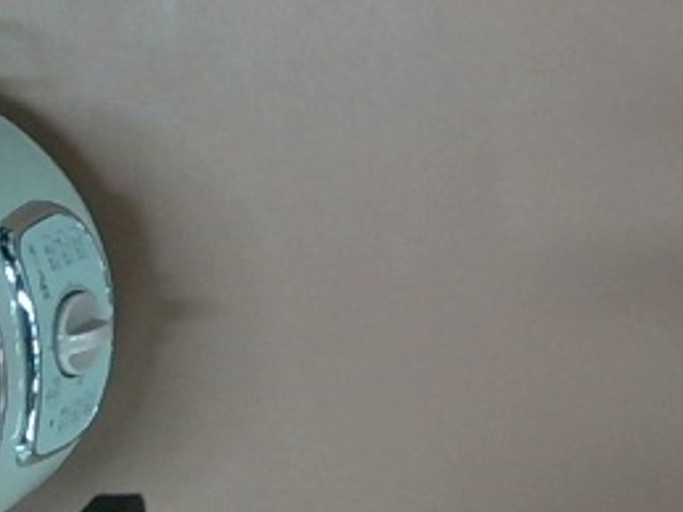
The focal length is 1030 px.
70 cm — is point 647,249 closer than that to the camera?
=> yes
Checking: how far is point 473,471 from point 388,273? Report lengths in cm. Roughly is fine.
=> 12 cm
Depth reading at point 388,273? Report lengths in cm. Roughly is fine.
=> 57 cm
